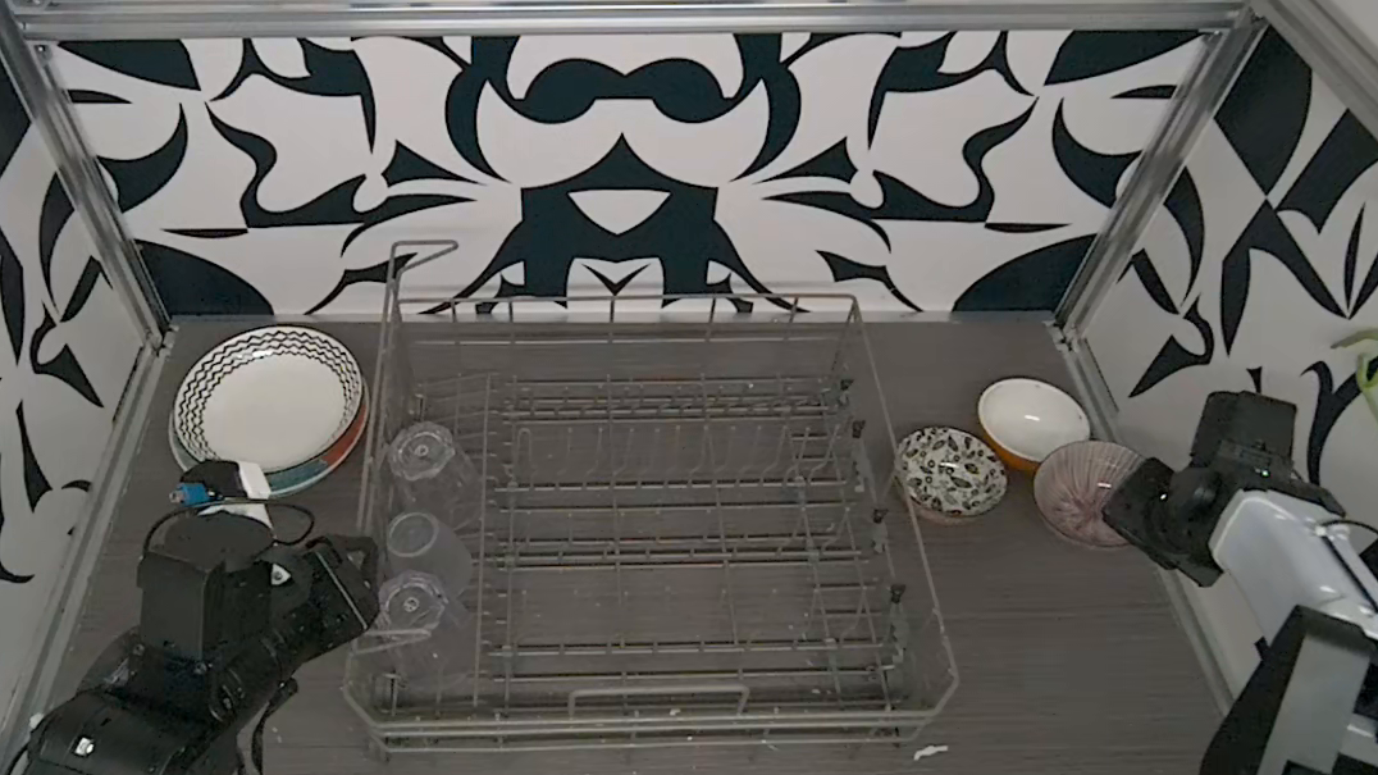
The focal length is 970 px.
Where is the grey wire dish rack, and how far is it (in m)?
(614, 522), 1.000 m
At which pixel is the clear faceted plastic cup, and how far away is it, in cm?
(533, 624), 98.7 cm
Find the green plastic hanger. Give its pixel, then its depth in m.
(1367, 368), 0.800 m
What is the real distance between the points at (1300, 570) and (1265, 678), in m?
0.091
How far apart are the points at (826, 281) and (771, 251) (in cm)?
8.7
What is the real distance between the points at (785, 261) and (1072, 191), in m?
0.338
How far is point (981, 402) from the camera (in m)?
1.080
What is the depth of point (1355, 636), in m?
0.481
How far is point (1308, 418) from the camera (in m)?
0.883
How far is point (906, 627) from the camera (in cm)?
87.9
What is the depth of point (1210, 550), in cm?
65.4
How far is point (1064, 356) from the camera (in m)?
1.232
